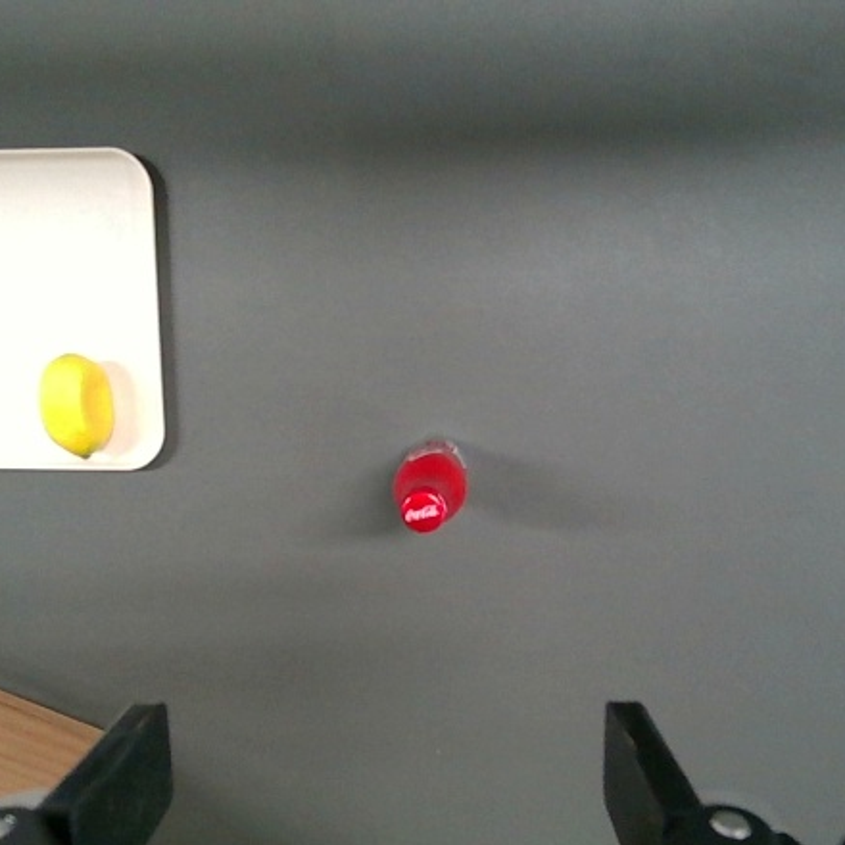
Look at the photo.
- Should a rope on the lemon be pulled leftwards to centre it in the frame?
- no
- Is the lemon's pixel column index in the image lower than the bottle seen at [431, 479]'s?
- yes
